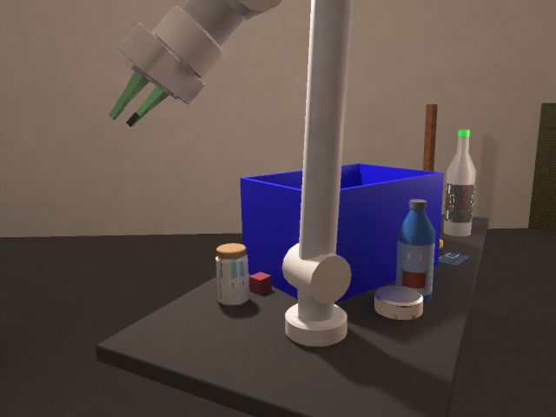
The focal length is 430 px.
[INFO] depth reading for the point at [311, 52]: 24.7 in.
[INFO] estimated depth of the bottle at [460, 190]: 48.1 in.
[INFO] camera range gap the block at [260, 283] over the can at [398, 303]: 4.8 in.
[INFO] depth at the point at [412, 282]: 32.2 in.
